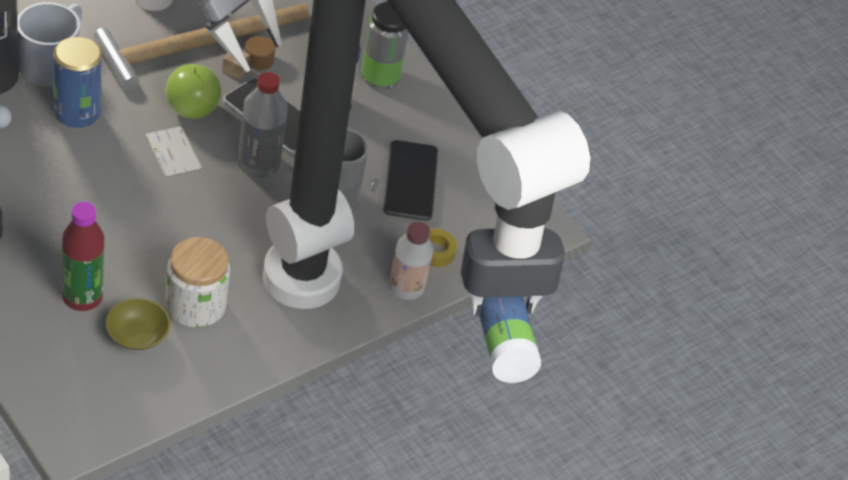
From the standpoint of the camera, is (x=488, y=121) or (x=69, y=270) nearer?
(x=488, y=121)

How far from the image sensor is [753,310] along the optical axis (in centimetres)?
361.1

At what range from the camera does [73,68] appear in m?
2.55

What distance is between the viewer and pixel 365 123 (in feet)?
8.97

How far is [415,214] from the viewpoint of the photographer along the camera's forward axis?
261.9 centimetres

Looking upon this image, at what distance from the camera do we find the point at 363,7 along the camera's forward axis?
214.8 cm

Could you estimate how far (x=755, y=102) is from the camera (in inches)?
157.84

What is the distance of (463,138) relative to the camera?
9.005 ft

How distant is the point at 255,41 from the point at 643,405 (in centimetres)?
109.8

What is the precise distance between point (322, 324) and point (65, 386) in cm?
35.0

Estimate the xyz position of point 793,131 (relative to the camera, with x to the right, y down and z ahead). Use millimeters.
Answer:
(788, -231, 3966)

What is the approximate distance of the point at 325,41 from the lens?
7.100 feet

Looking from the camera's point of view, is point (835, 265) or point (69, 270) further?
point (835, 265)

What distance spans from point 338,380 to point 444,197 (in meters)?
0.78

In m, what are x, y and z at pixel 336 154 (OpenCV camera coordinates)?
(-0.109, -0.106, 2.308)

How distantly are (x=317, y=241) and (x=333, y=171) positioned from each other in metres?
0.12

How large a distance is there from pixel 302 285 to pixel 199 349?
6.39 inches

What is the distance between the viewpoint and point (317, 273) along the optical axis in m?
2.47

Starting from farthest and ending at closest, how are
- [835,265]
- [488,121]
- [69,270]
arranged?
[835,265], [69,270], [488,121]

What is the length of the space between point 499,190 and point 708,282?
5.869 ft

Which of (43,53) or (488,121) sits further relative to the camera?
(43,53)

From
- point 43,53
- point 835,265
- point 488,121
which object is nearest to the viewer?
point 488,121

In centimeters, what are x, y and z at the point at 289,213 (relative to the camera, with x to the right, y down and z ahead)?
(-17.3, -3.4, 238.7)
